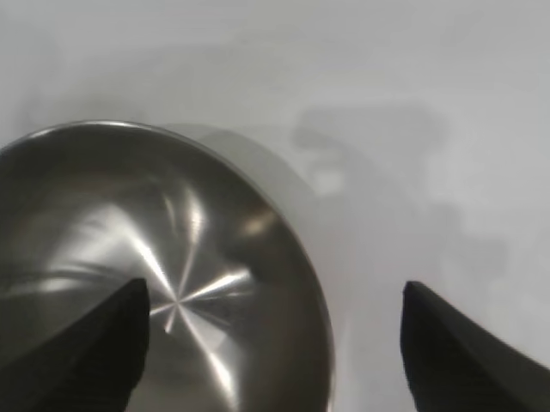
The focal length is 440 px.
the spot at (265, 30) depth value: 32.8cm
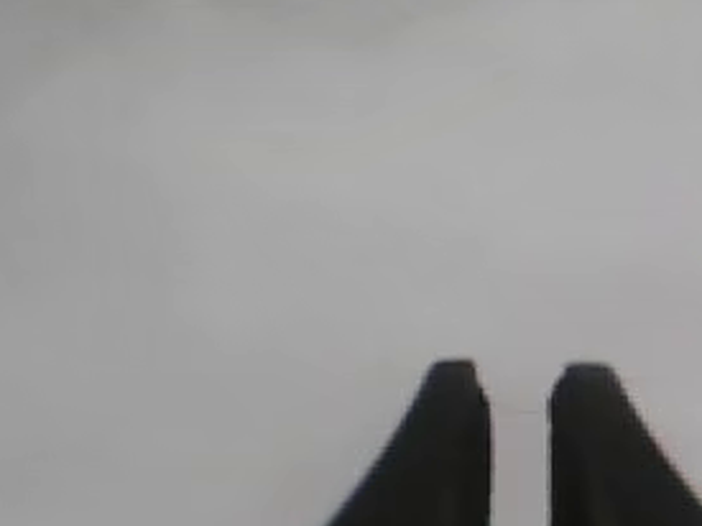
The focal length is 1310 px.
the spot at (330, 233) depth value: 40.8cm
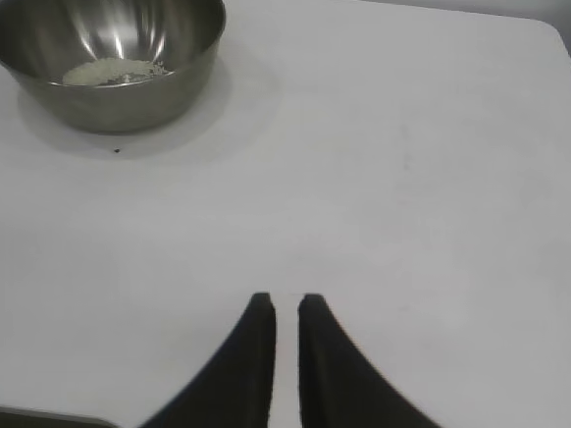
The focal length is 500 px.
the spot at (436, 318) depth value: 37.2cm
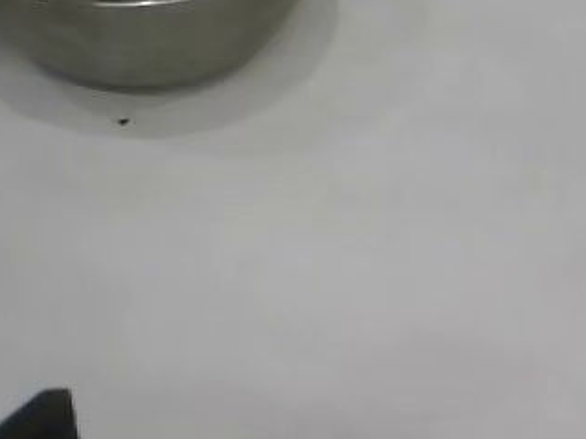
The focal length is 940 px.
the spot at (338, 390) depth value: 38.1cm
